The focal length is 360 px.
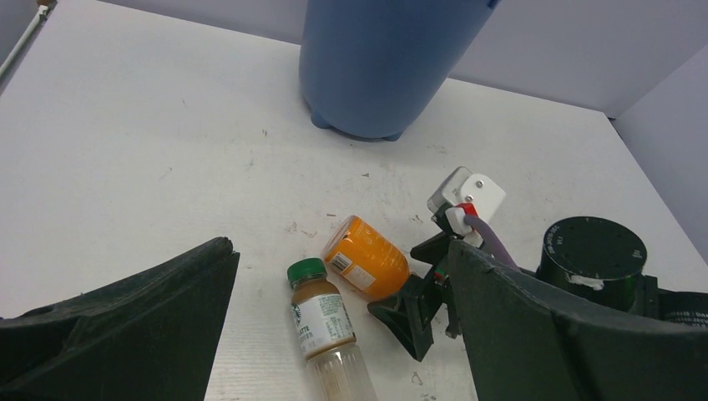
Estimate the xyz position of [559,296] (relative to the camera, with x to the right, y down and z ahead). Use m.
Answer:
(0.050, 0.022, 0.087)

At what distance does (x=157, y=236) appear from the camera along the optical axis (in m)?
0.385

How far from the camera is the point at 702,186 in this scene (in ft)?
2.345

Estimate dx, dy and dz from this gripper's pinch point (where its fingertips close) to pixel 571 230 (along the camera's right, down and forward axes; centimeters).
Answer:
(14.8, 0.0, 8.4)

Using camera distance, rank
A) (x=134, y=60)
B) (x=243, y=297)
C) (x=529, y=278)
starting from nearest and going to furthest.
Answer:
(x=529, y=278) < (x=243, y=297) < (x=134, y=60)

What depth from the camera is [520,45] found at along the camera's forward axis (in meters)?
0.692

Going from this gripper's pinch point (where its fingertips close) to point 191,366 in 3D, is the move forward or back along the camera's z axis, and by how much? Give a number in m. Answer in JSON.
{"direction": "back", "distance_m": 0.040}

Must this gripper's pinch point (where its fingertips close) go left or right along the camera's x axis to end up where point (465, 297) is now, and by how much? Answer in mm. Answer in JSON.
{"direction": "right", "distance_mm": 45}

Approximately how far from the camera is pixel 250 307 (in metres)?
0.375

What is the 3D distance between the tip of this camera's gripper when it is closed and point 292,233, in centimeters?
29.4

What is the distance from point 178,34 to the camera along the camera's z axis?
1.845 ft

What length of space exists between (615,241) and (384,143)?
0.385m

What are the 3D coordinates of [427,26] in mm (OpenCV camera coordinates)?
(78, -185, 372)

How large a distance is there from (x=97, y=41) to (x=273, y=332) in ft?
1.568

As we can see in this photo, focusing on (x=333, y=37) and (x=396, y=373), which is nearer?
(x=396, y=373)

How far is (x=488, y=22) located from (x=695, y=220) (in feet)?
1.902

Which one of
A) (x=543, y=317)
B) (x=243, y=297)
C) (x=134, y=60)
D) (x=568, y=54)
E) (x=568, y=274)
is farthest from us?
(x=568, y=54)

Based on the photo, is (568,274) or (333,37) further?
(333,37)

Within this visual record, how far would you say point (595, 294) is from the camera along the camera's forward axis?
0.215 meters

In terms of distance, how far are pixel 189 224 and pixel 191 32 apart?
1.156 feet

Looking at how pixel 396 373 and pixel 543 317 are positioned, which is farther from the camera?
pixel 396 373

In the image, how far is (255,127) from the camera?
0.509 meters

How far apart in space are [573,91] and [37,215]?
3.173 feet

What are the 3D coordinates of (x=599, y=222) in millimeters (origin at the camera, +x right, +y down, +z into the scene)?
(162, 11, 234)

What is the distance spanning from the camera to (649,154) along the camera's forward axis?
813 millimetres

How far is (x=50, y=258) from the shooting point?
0.343m
